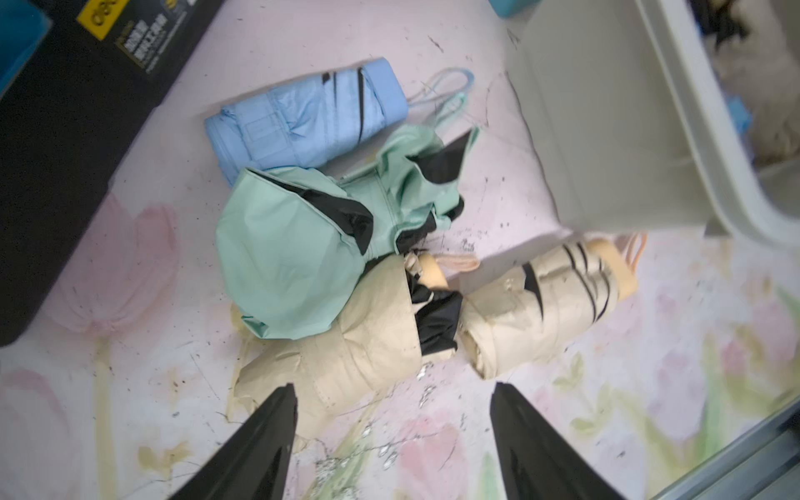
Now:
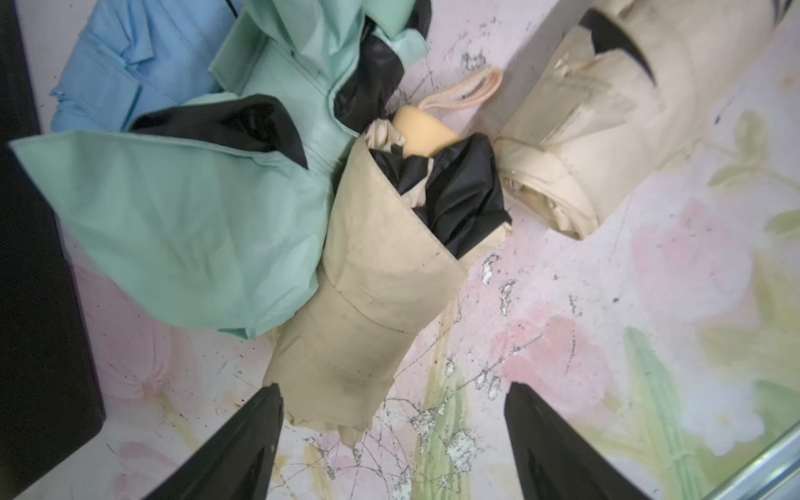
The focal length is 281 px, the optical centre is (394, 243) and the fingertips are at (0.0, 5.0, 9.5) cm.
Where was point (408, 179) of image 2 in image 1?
[416, 296]
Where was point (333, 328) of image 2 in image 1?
[329, 360]
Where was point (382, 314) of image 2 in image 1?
[366, 367]
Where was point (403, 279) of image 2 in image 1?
[390, 352]
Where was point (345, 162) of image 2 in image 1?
[380, 261]
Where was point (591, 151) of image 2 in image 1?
[506, 334]
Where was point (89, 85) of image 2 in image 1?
[255, 123]
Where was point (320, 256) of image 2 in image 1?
[341, 309]
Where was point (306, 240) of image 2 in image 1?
[342, 296]
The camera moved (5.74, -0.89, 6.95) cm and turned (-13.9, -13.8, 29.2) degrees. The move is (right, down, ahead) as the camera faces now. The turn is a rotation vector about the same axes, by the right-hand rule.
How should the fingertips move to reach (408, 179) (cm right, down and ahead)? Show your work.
In image 1: (416, 296)
Lens distortion: small
Without the rotation = (416, 296) rotated by (13.9, 13.8, -29.2) degrees = (491, 195)
Parallax in x = 491 - 408 = 83 px
Pixels from centre = 491 - 394 = 97 px
Depth = (focal length * move right - pixels from centre * move ahead) / parallax = (281 * 5.74 - 97 * 6.95) / 83 = (1612.94 - 674.15) / 83 = 938.79 / 83 = 11.3 cm
Right of the camera: about 0.6 cm
Down from the camera: about -2.4 cm
From the fingertips = (right, down, depth) - fingertips = (0.6, -2.4, 11.3) - (0.0, 5.0, 9.5) = (0.6, -7.4, 1.8) cm
Would the fingertips close on that exact spot? no
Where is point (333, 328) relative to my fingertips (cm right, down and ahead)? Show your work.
In image 1: (329, 360)
Lens distortion: small
Without the rotation = (329, 360) rotated by (13.9, 13.8, -29.2) degrees = (441, 287)
Parallax in x = 441 - 333 = 108 px
Pixels from centre = 441 - 394 = 47 px
Depth = (focal length * move right - pixels from centre * move ahead) / parallax = (281 * 5.74 - 47 * 6.95) / 108 = (1612.94 - 326.65) / 108 = 1286.29 / 108 = 11.9 cm
Right of the camera: about -2.6 cm
Down from the camera: about 3.4 cm
From the fingertips = (right, down, depth) - fingertips = (-2.6, 3.4, 11.9) - (0.0, 5.0, 9.5) = (-2.6, -1.6, 2.4) cm
Would the fingertips close on that exact spot? no
